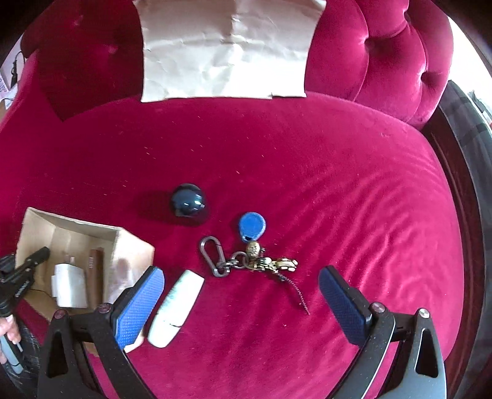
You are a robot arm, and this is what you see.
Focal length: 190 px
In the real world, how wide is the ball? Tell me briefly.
0.032 m
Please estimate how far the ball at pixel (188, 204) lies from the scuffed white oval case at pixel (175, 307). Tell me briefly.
My estimate is 0.097 m.
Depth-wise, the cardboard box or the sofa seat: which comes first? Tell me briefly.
The cardboard box is in front.
